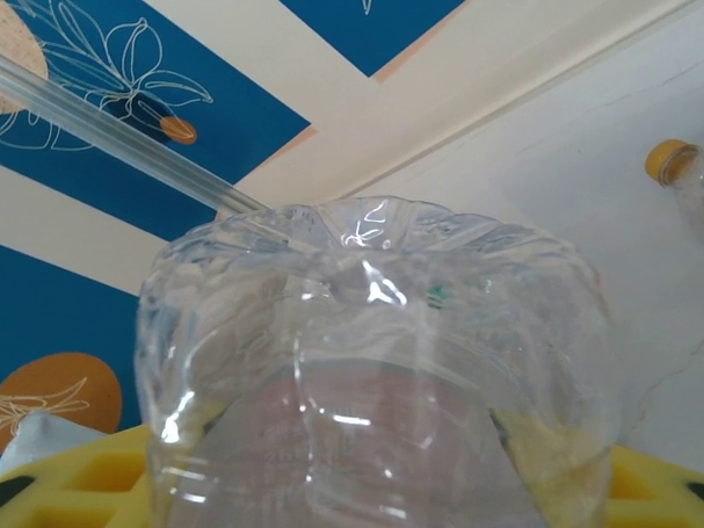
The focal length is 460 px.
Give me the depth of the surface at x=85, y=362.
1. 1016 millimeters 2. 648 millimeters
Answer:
2. 648 millimeters
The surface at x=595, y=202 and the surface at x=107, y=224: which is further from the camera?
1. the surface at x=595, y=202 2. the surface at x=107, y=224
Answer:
2. the surface at x=107, y=224
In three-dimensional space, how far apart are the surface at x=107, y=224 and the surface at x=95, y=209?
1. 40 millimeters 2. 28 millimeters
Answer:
2. 28 millimeters
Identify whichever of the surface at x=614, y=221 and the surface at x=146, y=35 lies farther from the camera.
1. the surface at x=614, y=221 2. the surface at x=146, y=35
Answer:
2. the surface at x=146, y=35
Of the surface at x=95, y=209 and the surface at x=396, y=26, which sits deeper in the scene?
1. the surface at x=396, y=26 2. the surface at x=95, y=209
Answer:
2. the surface at x=95, y=209
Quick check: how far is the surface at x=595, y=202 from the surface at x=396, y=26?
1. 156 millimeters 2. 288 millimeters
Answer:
2. 288 millimeters
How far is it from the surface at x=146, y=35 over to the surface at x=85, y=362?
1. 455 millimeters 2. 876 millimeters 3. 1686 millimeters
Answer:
1. 455 millimeters
